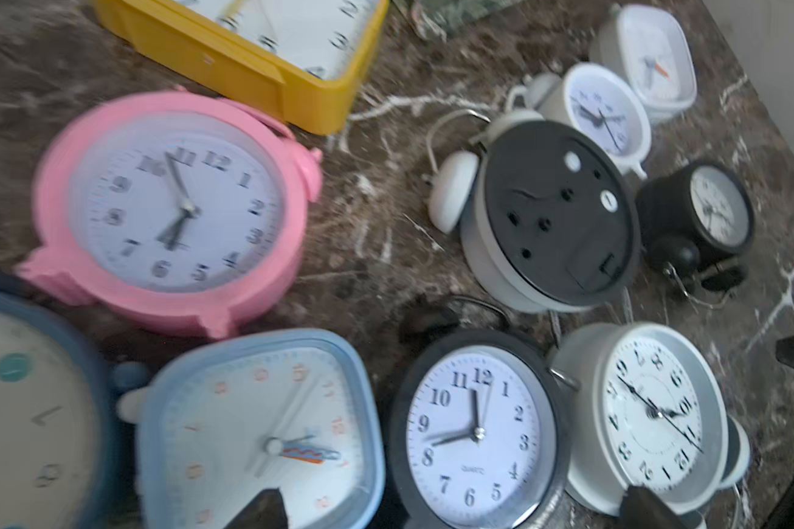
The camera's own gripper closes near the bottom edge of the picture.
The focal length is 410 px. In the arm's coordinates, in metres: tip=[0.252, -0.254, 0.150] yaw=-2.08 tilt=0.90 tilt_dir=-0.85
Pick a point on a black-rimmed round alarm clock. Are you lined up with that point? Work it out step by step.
Black-rimmed round alarm clock: pixel (473, 441)
Where the gripper would land, going straight down: (359, 477)
Gap right in the image: about 0.062 m
Gap up in the image: about 0.015 m
Image right, in the arm's axes = (cos(yaw), sin(yaw)) = (cos(-2.08), sin(-2.08)) = (-0.487, -0.873)
Image up, in the arm's axes = (-sin(yaw), cos(yaw)) = (0.873, -0.487)
Move = gap right * image right + gap up * image up = 0.062 * (-0.487, -0.873) + 0.015 * (0.873, -0.487) = (-0.017, -0.061) m
Goal = tip + move = (0.252, -0.254) + (-0.017, -0.061) = (0.235, -0.315) m
Distance to move = sqrt((-0.017)^2 + (-0.061)^2) = 0.063 m
Lined up (within 0.02 m)? 0.063 >= 0.02, so no
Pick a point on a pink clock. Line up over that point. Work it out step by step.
Pink clock: pixel (170, 213)
Where the gripper would land, going straight down: (359, 477)
Gap right in the image: about -0.098 m
Gap up in the image: about 0.109 m
Image right, in the arm's axes = (cos(yaw), sin(yaw)) = (cos(-2.08), sin(-2.08)) = (-0.487, -0.873)
Image up, in the arm's axes = (-sin(yaw), cos(yaw)) = (0.873, -0.487)
Move = gap right * image right + gap up * image up = -0.098 * (-0.487, -0.873) + 0.109 * (0.873, -0.487) = (0.143, 0.032) m
Goal = tip + move = (0.252, -0.254) + (0.143, 0.032) = (0.395, -0.222) m
Distance to move = sqrt(0.143^2 + 0.032^2) = 0.147 m
Lined up already (within 0.02 m)? 0.147 >= 0.02, so no
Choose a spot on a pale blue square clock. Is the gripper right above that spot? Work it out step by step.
Pale blue square clock: pixel (259, 441)
Where the gripper would land, going straight down: (359, 477)
Gap right in the image: about -0.045 m
Gap up in the image: about 0.015 m
Image right, in the arm's axes = (cos(yaw), sin(yaw)) = (cos(-2.08), sin(-2.08)) = (-0.487, -0.873)
Image up, in the arm's axes = (-sin(yaw), cos(yaw)) = (0.873, -0.487)
Move = gap right * image right + gap up * image up = -0.045 * (-0.487, -0.873) + 0.015 * (0.873, -0.487) = (0.035, 0.032) m
Goal = tip + move = (0.252, -0.254) + (0.035, 0.032) = (0.287, -0.222) m
Distance to move = sqrt(0.035^2 + 0.032^2) = 0.047 m
Lined up (within 0.02 m)? 0.047 >= 0.02, so no
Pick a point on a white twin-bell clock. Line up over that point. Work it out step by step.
White twin-bell clock: pixel (644, 415)
Where the gripper would land, going straight down: (359, 477)
Gap right in the image: about 0.173 m
Gap up in the image: about 0.029 m
Image right, in the arm's axes = (cos(yaw), sin(yaw)) = (cos(-2.08), sin(-2.08)) = (-0.487, -0.873)
Image up, in the arm's axes = (-sin(yaw), cos(yaw)) = (0.873, -0.487)
Move = gap right * image right + gap up * image up = 0.173 * (-0.487, -0.873) + 0.029 * (0.873, -0.487) = (-0.059, -0.165) m
Goal = tip + move = (0.252, -0.254) + (-0.059, -0.165) = (0.193, -0.419) m
Distance to move = sqrt((-0.059)^2 + (-0.165)^2) = 0.175 m
Lined up already (within 0.02 m)? 0.175 >= 0.02, so no
